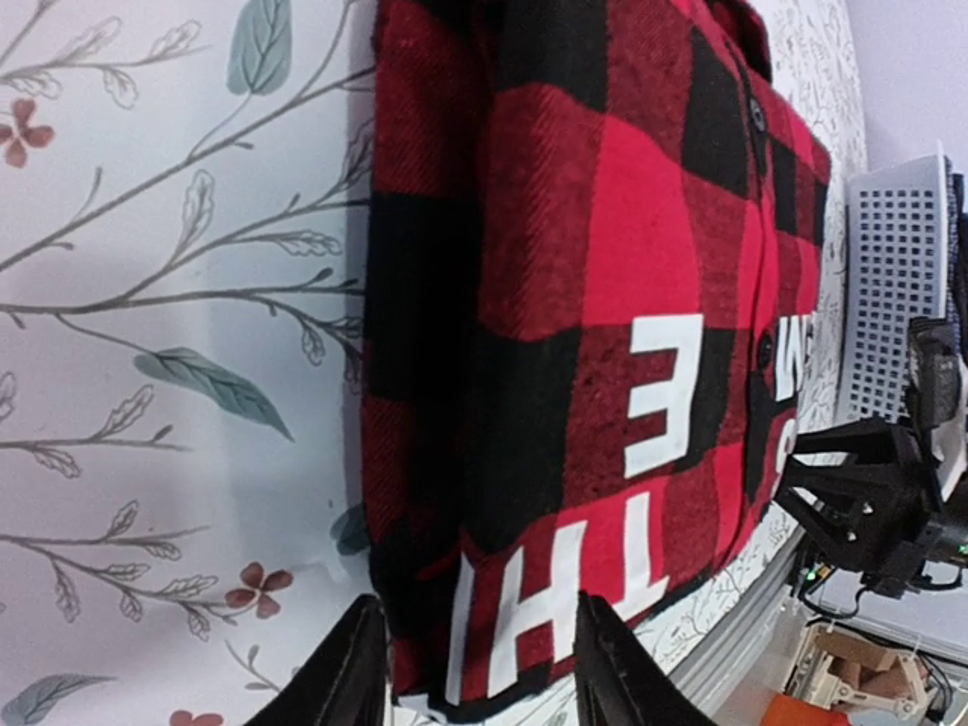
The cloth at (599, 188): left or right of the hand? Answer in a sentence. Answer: With respect to the fingers, the cloth at (599, 188) is located on the right.
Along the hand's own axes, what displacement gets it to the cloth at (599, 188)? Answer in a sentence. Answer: Measured from the fingertips in the tool frame, the cloth at (599, 188) lies 2.2 centimetres right, 7.6 centimetres up and 3.2 centimetres forward.
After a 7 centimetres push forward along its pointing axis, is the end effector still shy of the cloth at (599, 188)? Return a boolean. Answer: False
